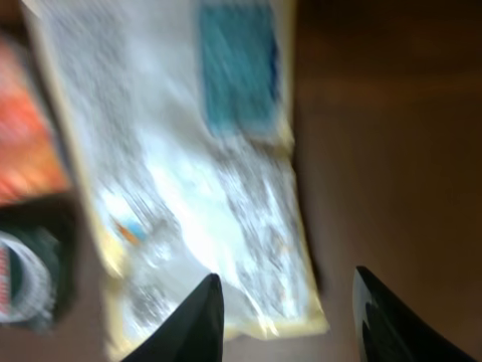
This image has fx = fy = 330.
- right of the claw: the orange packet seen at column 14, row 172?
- No.
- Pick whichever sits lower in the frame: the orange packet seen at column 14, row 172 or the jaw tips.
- The jaw tips.
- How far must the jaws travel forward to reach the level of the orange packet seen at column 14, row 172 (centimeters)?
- 7.7 cm.
